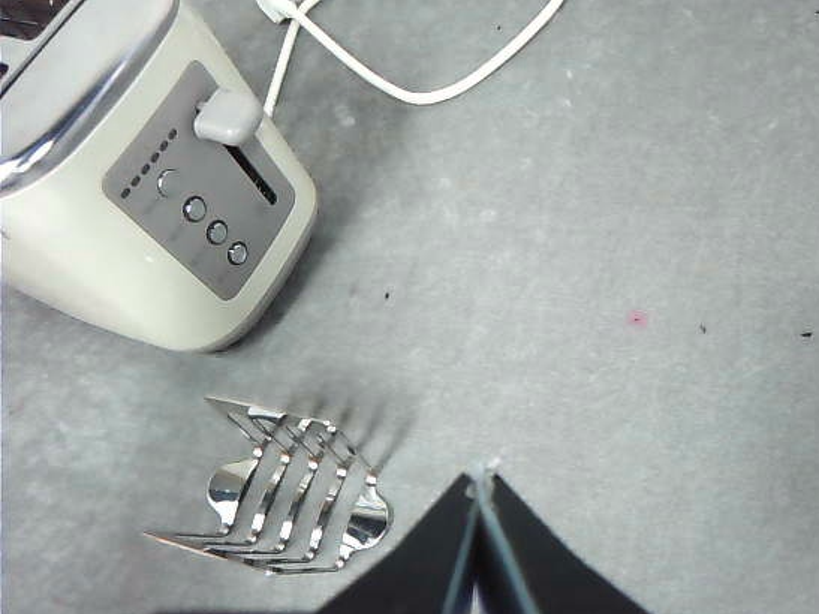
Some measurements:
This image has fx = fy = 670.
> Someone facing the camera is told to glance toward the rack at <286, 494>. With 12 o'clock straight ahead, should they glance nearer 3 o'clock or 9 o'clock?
3 o'clock
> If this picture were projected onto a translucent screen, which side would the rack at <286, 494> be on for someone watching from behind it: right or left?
Right
